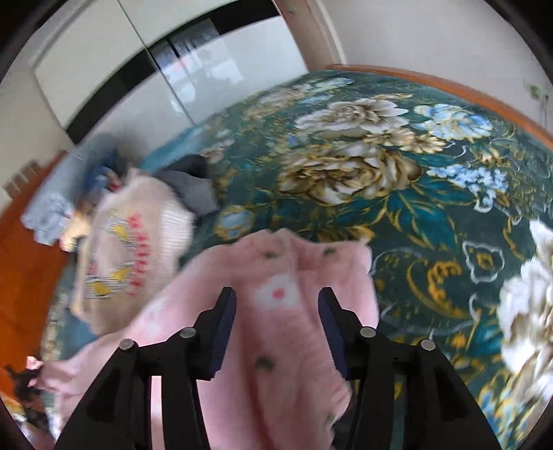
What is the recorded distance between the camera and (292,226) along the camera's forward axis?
265 millimetres

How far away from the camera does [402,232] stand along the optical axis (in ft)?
0.632

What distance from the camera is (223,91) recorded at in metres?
1.351

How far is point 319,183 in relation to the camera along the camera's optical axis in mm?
299

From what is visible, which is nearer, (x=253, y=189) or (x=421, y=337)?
(x=421, y=337)

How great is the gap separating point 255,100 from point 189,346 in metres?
1.197

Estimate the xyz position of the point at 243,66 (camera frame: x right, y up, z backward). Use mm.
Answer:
(-244, 1326, -1237)

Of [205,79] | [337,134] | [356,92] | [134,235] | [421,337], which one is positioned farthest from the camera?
[205,79]

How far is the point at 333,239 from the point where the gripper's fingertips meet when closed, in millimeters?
121

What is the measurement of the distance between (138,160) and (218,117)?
1.007m

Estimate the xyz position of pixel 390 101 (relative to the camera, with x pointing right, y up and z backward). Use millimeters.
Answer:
(302, 354, -406)

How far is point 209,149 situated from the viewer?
64.6 centimetres

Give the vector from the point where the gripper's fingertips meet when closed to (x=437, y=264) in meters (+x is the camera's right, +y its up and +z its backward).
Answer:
(0.151, 0.010, -0.024)

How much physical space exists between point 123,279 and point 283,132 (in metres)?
0.480

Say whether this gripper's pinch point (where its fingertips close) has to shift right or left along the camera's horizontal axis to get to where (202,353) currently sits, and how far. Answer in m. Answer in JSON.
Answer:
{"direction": "left", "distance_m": 0.029}

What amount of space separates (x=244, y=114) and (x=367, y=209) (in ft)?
2.632

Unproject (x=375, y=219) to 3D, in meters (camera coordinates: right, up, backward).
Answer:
(0.113, 0.019, -0.218)

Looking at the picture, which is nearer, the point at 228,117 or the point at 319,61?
the point at 228,117

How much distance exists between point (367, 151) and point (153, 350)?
0.364 m

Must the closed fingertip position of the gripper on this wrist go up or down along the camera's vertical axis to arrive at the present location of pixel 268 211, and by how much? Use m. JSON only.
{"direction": "up", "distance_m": 0.073}

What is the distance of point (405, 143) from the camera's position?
282 millimetres

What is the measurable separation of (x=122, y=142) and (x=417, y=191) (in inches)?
80.18

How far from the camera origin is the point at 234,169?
45.2cm

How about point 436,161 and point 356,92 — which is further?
point 356,92

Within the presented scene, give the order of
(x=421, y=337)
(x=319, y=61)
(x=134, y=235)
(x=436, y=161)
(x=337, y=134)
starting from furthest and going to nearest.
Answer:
1. (x=319, y=61)
2. (x=337, y=134)
3. (x=134, y=235)
4. (x=436, y=161)
5. (x=421, y=337)

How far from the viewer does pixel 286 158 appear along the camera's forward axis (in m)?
0.386

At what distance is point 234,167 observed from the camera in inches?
18.19
